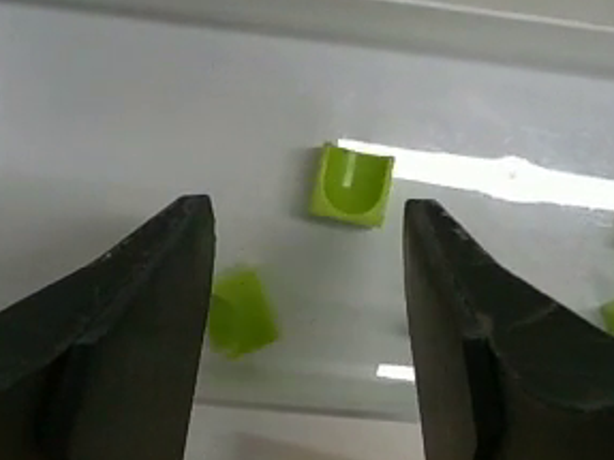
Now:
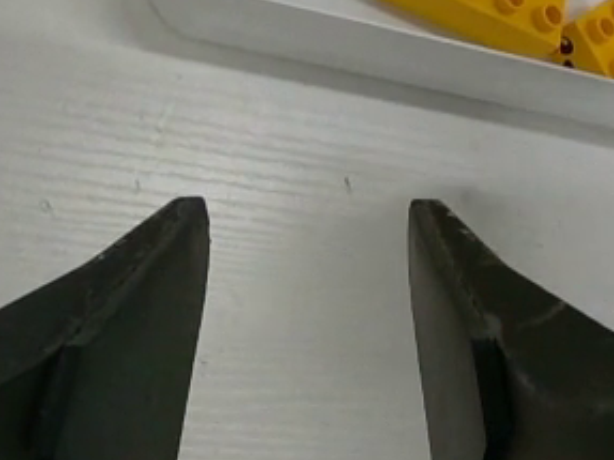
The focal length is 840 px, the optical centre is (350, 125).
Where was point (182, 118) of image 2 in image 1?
out of view
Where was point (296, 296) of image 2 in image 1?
out of view
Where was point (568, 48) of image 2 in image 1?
out of view
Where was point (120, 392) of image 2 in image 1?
on the gripper
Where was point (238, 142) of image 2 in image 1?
out of view
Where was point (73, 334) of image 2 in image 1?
on the gripper
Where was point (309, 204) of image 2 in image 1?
out of view
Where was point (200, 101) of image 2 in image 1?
out of view
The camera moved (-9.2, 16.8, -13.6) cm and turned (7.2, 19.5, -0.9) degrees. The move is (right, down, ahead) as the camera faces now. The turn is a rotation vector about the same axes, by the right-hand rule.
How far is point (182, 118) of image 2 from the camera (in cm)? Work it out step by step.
Match in image 1: out of view, so can't triangulate
Estimated depth: about 24.0 cm
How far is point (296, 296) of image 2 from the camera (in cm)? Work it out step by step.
Match in image 1: out of view, so can't triangulate
Estimated depth: about 24.3 cm
